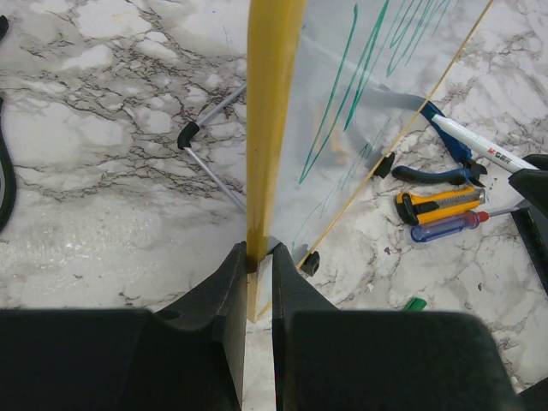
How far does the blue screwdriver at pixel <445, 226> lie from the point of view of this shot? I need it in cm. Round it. The blue screwdriver at pixel <445, 226> appears at a camera distance of 39 cm.
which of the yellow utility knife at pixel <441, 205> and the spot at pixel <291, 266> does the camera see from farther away Depth comparison of the yellow utility knife at pixel <441, 205> and the spot at pixel <291, 266>: the farther is the yellow utility knife at pixel <441, 205>.
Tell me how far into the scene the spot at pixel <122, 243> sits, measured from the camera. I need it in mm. Along the camera's viewing axis, the spot at pixel <122, 243> is 260 mm out.
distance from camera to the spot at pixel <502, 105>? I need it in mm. From the viewpoint of this photo, the spot at pixel <502, 105> is 499 mm away.
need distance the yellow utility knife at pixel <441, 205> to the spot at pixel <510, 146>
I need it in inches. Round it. distance from the yellow utility knife at pixel <441, 205> to the spot at pixel <510, 146> is roughly 8 in
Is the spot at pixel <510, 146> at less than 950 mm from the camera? yes
